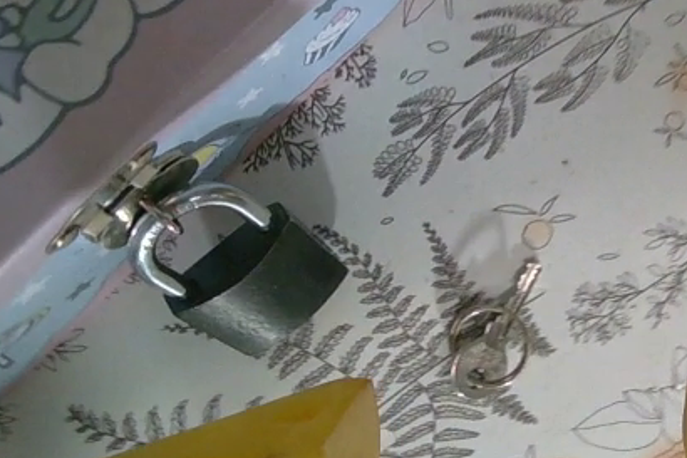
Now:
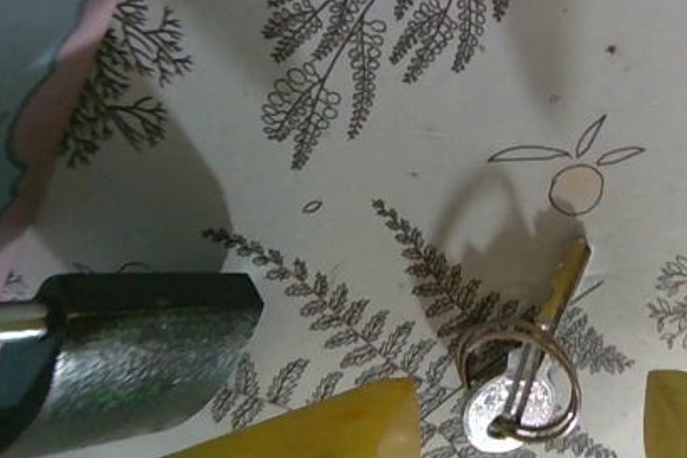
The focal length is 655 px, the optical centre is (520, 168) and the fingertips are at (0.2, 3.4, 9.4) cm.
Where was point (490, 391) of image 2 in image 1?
[472, 351]
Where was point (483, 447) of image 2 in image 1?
[455, 402]
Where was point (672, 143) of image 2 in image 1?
[589, 216]
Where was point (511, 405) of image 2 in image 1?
[483, 364]
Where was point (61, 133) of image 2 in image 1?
[251, 151]
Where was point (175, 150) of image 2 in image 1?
[315, 173]
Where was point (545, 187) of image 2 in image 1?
[520, 230]
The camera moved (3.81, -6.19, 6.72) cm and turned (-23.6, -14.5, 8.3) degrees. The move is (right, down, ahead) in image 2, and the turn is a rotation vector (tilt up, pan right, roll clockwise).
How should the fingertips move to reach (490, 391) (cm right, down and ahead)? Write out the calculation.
Same point in image 1: (472, 351)
Lens distortion: small
Without the rotation = (472, 351) rotated by (23.6, 14.5, -8.3) degrees = (647, 69)
Parallax in y = 69 − 391 = -322 px
Pixels from centre = 69 − 168 = -99 px
Depth = (focal length × move down − pixels from centre × move ahead) / parallax = (655 × (-6.19) − (-99) × 6.72) / (-322) = (-4054.45 − (-665.28)) / (-322) = -3389.17 / (-322) = 10.5 cm
Right of the camera = (x − centre x) × depth / focal length = (490 − 520) × 10.5 / 655 = -0.5 cm
Down from the camera = (y − centre y) × depth / focal length = (391 − 168) × 10.5 / 655 = 3.6 cm
From the fingertips = (right, down, depth) − fingertips = (-0.5, 3.6, 10.5) − (0.2, 3.4, 9.4) = (-0.7, 0.2, 1.1) cm
Would closing now pinch that exact spot? maybe
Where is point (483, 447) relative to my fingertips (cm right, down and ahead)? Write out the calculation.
Same point in image 1: (455, 402)
Lens distortion: small
Without the rotation = (455, 402) rotated by (23.6, 14.5, -8.3) degrees = (636, 118)
Parallax in y = 118 − 447 = -329 px
Pixels from centre = 118 − 168 = -50 px
Depth = (focal length × move down − pixels from centre × move ahead) / parallax = (655 × (-6.19) − (-50) × 6.72) / (-329) = (-4054.45 − (-336)) / (-329) = -3718.45 / (-329) = 11.3 cm
Right of the camera = (x − centre x) × depth / focal length = (483 − 520) × 11.3 / 655 = -0.6 cm
Down from the camera = (y − centre y) × depth / focal length = (447 − 168) × 11.3 / 655 = 4.8 cm
From the fingertips = (right, down, depth) − fingertips = (-0.6, 4.8, 11.3) − (0.2, 3.4, 9.4) = (-0.8, 1.4, 1.9) cm
Would closing now pinch that exact spot? no
